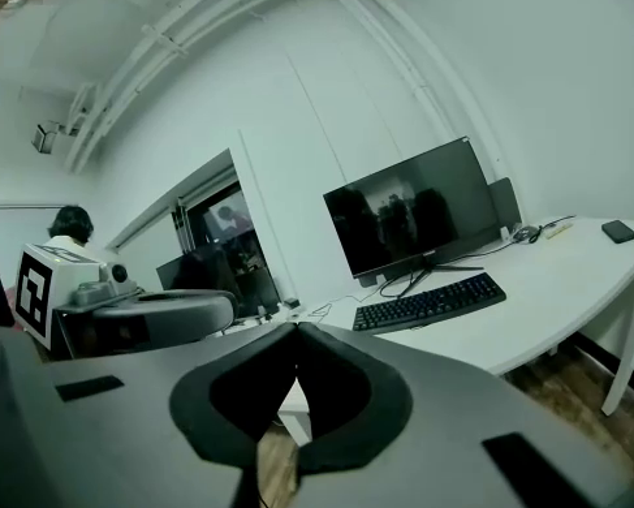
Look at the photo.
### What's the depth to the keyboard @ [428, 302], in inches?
21.8 in

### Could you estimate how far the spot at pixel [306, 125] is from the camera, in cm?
95.3 cm

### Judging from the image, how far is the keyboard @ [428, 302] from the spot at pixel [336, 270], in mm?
547 mm

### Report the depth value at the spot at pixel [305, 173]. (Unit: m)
1.004 m

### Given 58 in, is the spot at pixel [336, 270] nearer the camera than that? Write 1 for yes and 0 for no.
1

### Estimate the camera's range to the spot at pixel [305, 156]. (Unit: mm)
987 mm

